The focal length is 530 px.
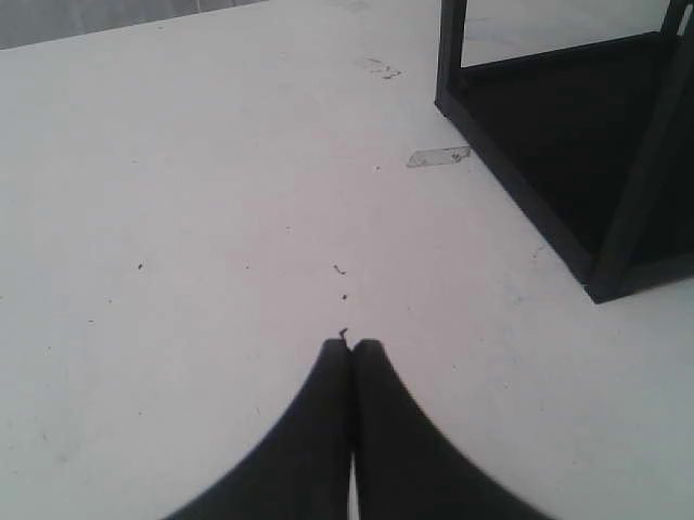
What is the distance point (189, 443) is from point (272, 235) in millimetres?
139

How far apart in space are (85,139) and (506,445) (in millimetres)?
405

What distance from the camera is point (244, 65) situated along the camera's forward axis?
0.56m

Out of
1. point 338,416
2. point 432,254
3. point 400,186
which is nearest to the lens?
point 338,416

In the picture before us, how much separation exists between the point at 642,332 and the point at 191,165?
0.32 meters

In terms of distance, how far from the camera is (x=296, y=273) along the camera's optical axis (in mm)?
315

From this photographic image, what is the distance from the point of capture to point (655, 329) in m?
0.27

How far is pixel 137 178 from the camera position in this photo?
0.40 meters

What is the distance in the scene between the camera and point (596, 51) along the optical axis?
481 millimetres

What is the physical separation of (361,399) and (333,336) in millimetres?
192

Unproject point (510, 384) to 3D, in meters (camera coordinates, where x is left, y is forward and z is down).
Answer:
(-0.078, 0.253, 0.070)

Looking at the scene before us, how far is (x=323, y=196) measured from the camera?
0.37 m

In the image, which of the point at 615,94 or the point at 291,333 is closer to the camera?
the point at 291,333

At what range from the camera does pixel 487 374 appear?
0.846ft

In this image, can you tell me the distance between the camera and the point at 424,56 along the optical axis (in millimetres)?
547

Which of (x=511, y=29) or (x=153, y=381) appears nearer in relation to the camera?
(x=153, y=381)

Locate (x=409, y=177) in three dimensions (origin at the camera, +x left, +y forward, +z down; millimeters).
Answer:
(-46, 381, -42)

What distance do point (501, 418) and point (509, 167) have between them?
0.609 ft

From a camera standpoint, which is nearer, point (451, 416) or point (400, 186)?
point (451, 416)

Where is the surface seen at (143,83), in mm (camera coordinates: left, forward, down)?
(202, 538, -152)

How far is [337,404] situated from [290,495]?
0.03 m

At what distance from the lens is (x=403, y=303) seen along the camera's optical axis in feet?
0.96

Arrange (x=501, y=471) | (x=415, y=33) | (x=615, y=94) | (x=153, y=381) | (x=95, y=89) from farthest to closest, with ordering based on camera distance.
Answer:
(x=415, y=33) > (x=95, y=89) > (x=615, y=94) > (x=153, y=381) > (x=501, y=471)
